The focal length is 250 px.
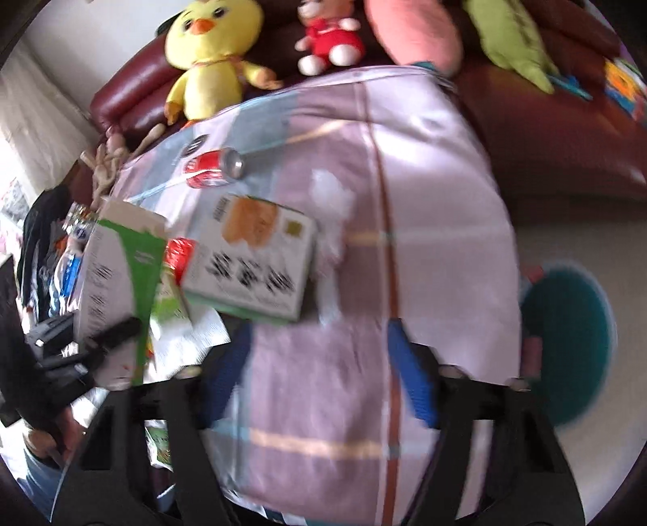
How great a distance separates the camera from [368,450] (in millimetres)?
167

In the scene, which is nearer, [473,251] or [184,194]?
[473,251]

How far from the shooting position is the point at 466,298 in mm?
196

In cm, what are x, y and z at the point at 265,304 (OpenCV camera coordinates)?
(-4.2, 3.3, 18.9)

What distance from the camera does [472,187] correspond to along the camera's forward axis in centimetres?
22.9

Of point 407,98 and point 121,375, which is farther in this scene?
point 407,98

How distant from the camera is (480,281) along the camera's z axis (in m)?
0.197

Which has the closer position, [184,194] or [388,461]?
[388,461]

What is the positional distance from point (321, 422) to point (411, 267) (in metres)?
0.168

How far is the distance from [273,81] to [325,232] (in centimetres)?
61.7

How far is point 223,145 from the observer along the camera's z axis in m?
0.443

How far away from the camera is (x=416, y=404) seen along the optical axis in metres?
0.076

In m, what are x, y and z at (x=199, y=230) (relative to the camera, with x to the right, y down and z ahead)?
(-0.182, -0.047, 0.345)

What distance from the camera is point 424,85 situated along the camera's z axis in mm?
303

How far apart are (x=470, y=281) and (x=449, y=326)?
0.156 feet

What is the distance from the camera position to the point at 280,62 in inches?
23.86

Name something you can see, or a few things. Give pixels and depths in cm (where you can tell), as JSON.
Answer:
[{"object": "dark red sofa", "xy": [545, 134]}, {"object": "green-and-white carton", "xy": [254, 263], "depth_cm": 19.6}, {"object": "teal bin", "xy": [566, 340]}]

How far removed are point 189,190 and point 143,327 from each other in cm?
32.4
